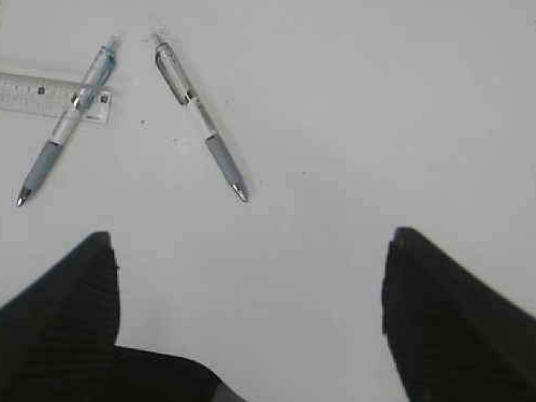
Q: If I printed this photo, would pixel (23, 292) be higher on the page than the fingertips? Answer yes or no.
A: No.
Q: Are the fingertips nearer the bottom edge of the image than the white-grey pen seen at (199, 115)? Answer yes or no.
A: Yes.
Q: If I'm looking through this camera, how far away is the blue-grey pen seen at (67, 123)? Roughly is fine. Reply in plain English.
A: It's roughly 41 centimeters from the lens.
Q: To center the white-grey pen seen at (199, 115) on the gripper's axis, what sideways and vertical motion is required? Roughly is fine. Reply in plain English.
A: You'd move 3 centimeters to the left and 8 centimeters down.
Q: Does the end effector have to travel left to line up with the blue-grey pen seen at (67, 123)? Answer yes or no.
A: yes
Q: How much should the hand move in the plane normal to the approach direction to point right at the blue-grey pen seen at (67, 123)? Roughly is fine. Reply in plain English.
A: Aligning the claw with the blue-grey pen seen at (67, 123) in gripper coordinates takes 14 centimeters to the left and 9 centimeters down.
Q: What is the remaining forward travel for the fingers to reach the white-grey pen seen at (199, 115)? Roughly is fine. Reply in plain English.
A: About 27 centimeters along the axis.
